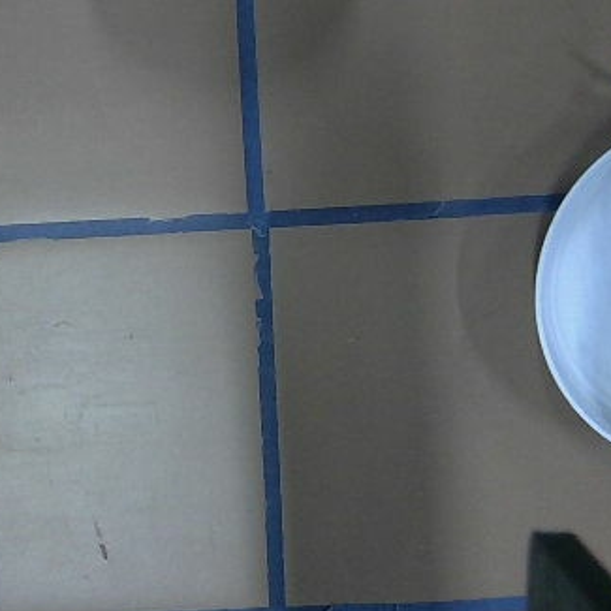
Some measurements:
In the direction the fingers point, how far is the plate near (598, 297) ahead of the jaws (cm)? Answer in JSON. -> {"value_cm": 34.6}
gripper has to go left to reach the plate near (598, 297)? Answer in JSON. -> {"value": false}
